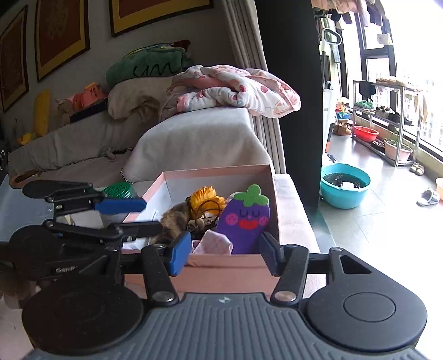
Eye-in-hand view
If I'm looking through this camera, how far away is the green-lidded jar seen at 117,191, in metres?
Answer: 0.299 metres.
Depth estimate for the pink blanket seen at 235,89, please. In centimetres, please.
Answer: 52.3 centimetres.
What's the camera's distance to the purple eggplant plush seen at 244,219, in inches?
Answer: 9.1 inches.
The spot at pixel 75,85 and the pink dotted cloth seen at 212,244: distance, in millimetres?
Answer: 1681 millimetres.
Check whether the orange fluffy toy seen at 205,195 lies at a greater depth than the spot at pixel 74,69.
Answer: Nope.
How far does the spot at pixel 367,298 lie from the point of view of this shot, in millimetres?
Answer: 47 millimetres.
